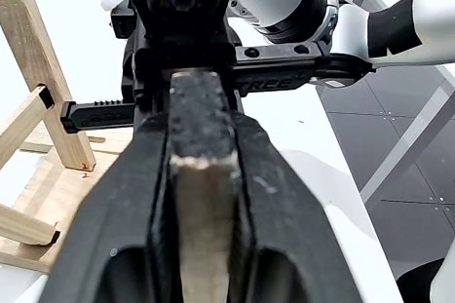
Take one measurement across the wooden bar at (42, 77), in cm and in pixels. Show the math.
Physical span ~ 3.7 cm
Endpoints: (28, 84), (60, 70)
Span in pixels = sqrt((60 - 28)**2 + (84 - 70)**2) = 35 px
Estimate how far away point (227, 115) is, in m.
0.073
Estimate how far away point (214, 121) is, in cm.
7.0
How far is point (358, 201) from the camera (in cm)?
38.5
